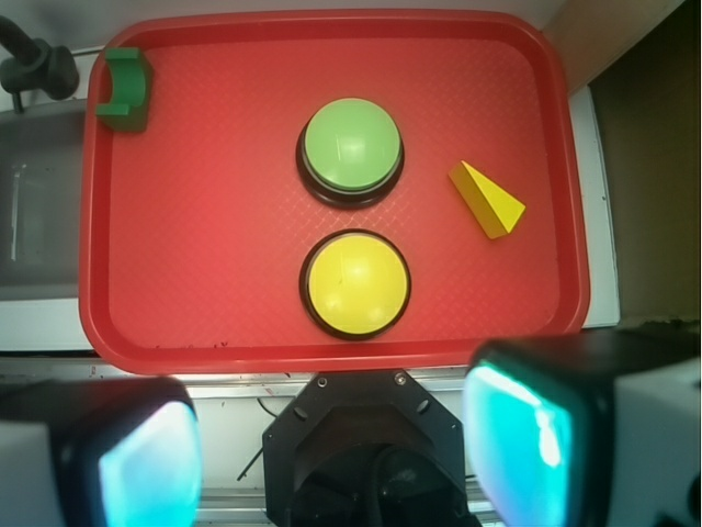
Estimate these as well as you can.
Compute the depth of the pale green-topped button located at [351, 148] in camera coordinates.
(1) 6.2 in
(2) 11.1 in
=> (2)
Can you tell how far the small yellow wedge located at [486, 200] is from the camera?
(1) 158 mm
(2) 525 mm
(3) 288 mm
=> (3)
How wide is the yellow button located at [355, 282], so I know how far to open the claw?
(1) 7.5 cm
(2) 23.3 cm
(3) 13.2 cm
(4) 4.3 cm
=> (1)
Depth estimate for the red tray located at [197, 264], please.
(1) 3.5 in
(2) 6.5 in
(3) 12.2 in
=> (3)
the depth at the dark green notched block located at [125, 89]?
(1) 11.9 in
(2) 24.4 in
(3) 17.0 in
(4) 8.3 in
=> (1)
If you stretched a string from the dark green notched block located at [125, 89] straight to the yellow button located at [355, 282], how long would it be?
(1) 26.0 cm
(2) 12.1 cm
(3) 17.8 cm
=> (1)
